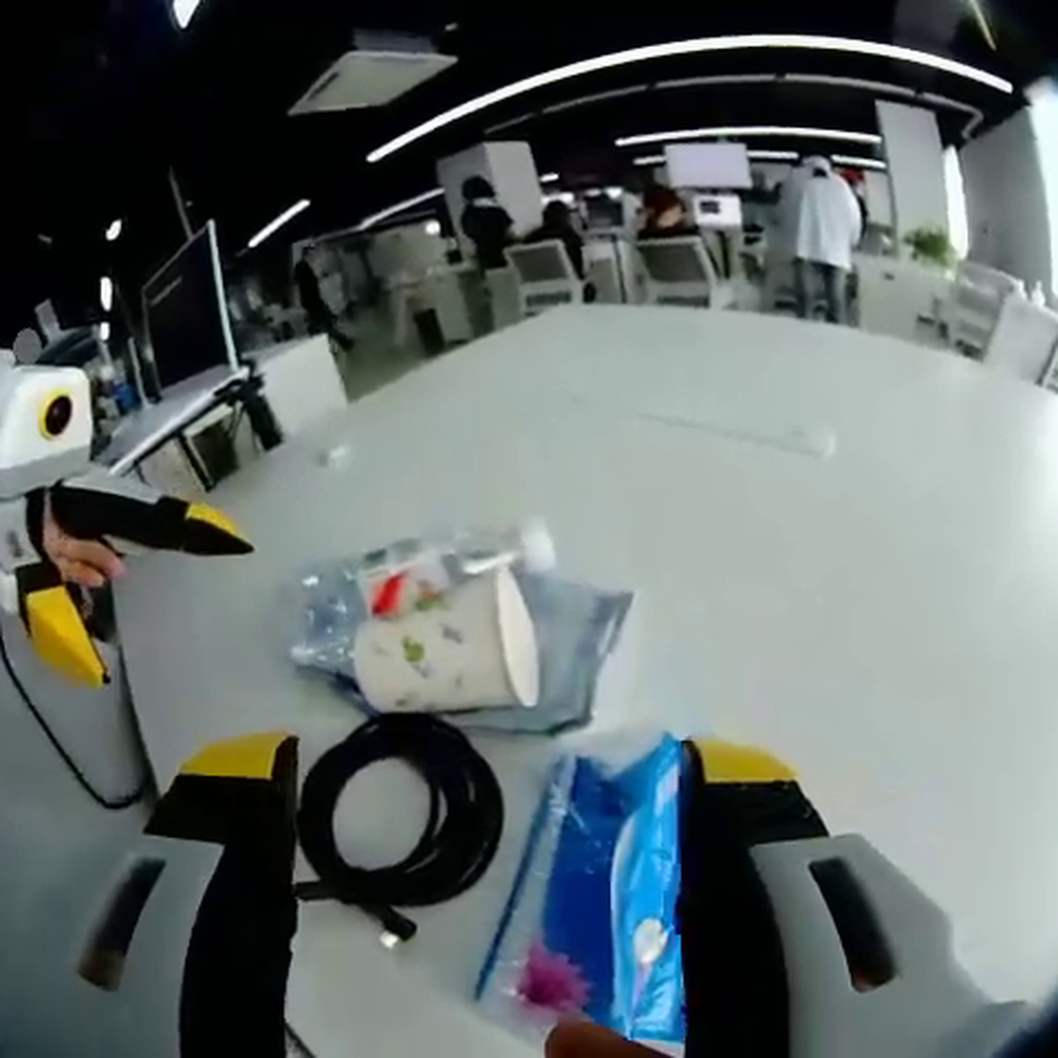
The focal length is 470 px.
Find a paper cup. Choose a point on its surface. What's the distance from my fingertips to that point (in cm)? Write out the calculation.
Where the fingertips would meet: at (517, 728), depth ≈ 12.8 cm
Paper cup: at (463, 651), depth ≈ 20.2 cm
Ahead = object depth - fingertip depth = 20.2 - 12.8 = 7.4 cm
Right of the fingertips ≈ -1.8 cm
Down from the fingertips ≈ -0.6 cm
Distance = √(ahead² + right² + down²) = √(7.4² + (-1.8)² + (-0.6)²) = 7.6 cm
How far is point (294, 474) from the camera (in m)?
0.607
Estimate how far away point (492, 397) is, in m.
0.642
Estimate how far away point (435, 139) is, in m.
3.931
